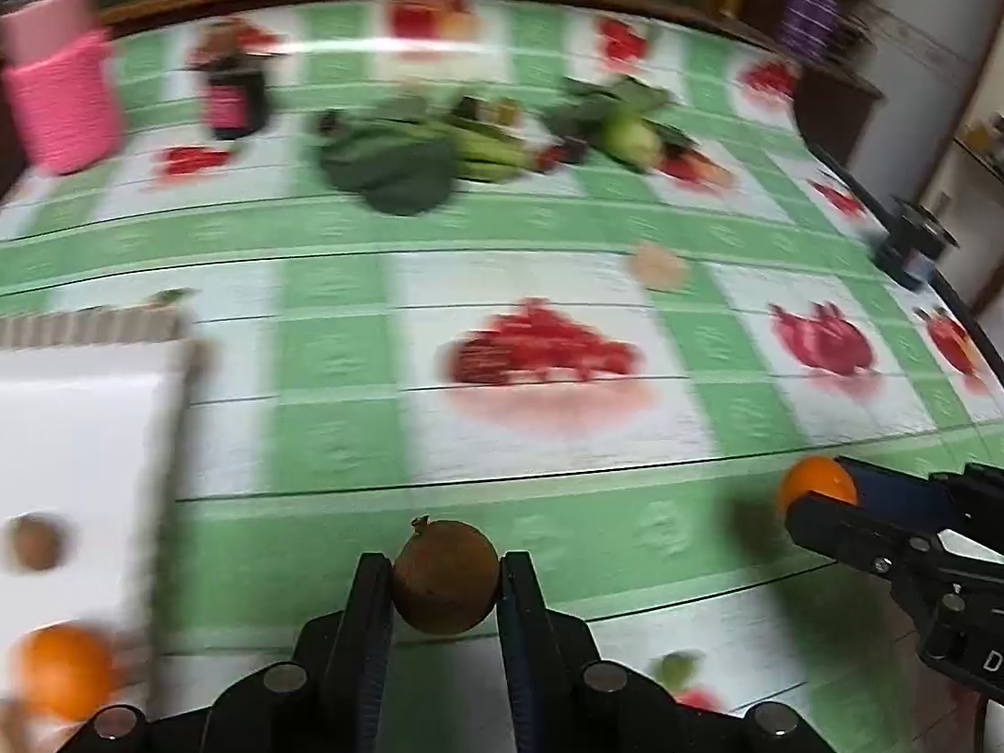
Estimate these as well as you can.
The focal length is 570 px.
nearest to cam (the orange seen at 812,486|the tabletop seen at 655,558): orange
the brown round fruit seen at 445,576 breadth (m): 0.022
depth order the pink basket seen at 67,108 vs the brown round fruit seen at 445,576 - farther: pink basket
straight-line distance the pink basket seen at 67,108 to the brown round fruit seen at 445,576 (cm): 41.9
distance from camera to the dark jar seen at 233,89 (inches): 13.3
